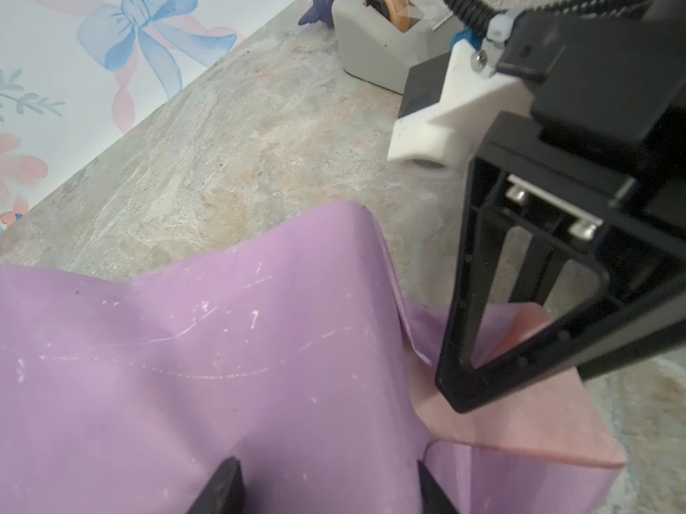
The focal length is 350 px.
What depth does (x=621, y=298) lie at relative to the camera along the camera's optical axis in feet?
0.273

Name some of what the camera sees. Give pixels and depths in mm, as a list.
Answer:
- grey tape dispenser (376, 46): 281 mm
- paper (105, 389): 101 mm

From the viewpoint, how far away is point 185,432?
9.5cm

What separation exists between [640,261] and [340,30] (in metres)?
0.296

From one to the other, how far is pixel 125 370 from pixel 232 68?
15.81 inches

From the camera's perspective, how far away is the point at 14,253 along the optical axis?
1.187ft

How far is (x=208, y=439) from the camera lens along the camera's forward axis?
9.3cm

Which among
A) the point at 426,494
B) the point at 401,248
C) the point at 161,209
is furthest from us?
the point at 161,209

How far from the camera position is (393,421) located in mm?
77

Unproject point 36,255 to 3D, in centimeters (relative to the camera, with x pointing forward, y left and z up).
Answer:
(34.6, 31.4, 0.1)

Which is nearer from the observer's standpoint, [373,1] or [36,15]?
[373,1]

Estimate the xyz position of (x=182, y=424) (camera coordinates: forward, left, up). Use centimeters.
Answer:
(9.6, 4.6, -4.5)

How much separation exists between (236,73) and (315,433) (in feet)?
1.384

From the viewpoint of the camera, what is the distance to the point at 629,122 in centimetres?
7.5

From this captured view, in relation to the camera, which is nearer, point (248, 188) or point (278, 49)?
point (248, 188)

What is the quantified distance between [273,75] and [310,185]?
0.177 metres

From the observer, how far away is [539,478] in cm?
13.2

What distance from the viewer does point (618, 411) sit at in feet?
0.457
